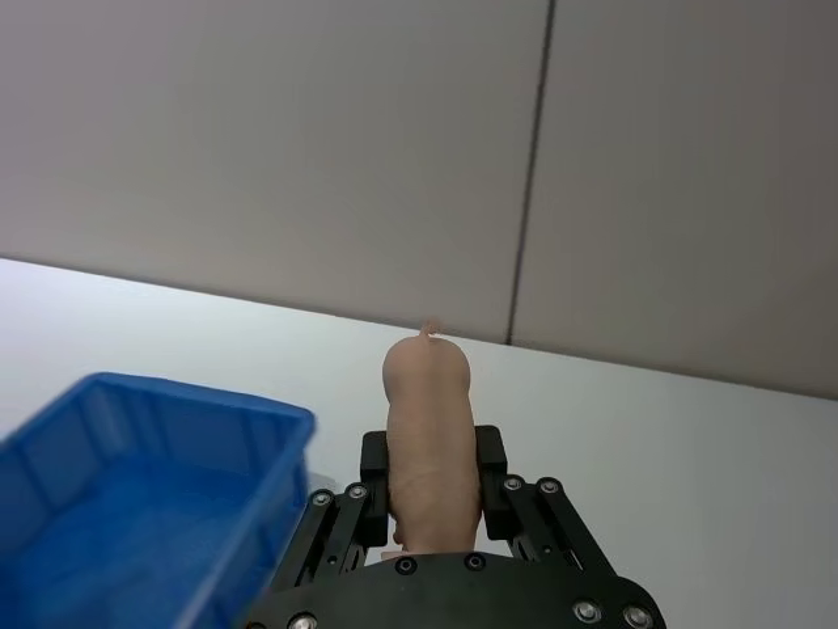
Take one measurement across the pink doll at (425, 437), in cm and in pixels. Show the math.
Physical span ≈ 2.7 cm
Edge pixels: (388, 440), (474, 434)
Apparent span = √((474 - 388)² + (440 - 434)²) = 86 px
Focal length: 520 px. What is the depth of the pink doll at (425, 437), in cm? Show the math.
Distance = focal length · physical span / apparent span = 520 · 2.7 / 86 = 16.3 cm
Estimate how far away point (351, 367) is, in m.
0.508
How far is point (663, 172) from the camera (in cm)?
43.0
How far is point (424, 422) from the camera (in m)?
0.161
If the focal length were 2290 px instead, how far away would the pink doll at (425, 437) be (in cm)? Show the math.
Distance = focal length · physical span / apparent span = 2290 · 2.7 / 86 = 71.9 cm
